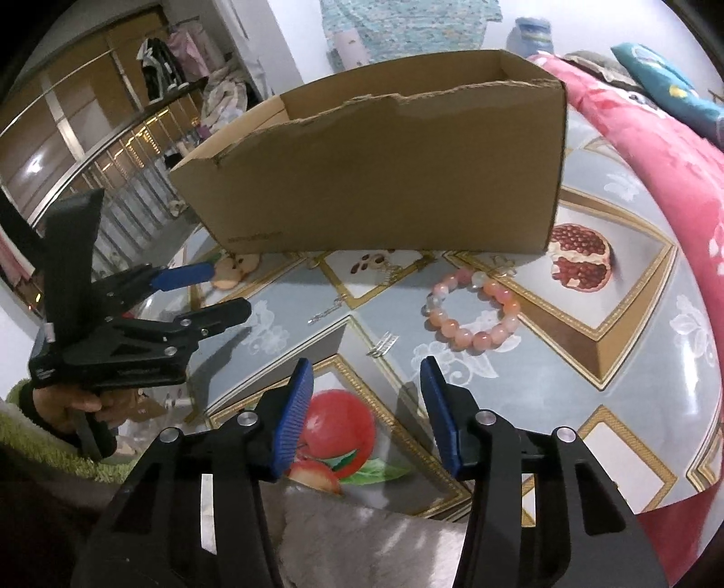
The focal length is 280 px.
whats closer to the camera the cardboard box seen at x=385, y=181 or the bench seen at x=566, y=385 bench
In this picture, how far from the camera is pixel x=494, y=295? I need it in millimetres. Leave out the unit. 149
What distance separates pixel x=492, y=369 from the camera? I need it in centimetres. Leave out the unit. 12.8
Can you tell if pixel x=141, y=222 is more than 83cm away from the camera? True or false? true
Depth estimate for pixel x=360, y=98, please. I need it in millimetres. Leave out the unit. 109
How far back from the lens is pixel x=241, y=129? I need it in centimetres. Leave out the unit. 25.4
